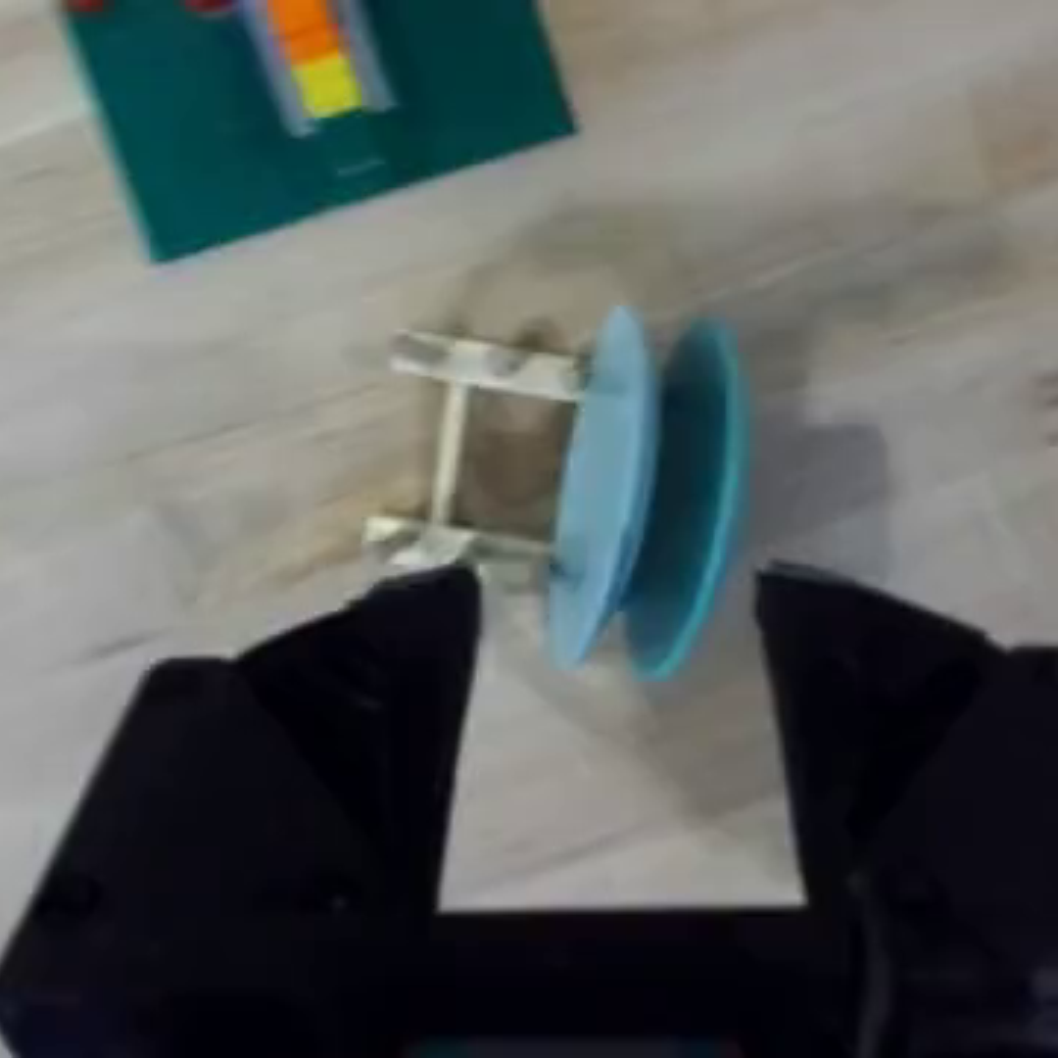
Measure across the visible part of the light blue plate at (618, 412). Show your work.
True span ≈ 10.0 cm
Edge pixels: (573, 664), (639, 318)
Span in the image = sqrt((639 - 573)^2 + (664 - 318)^2) = 352 px
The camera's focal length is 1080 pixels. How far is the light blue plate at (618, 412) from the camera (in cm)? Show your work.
Depth = focal length * true span / span in the image = 1080 * 10.0 / 352 = 30.7 cm
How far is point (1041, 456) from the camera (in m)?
0.40
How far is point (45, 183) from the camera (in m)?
0.38
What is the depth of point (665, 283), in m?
0.39
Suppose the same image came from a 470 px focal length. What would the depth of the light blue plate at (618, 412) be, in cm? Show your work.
Depth = focal length * true span / span in the image = 470 * 10.0 / 352 = 13.4 cm
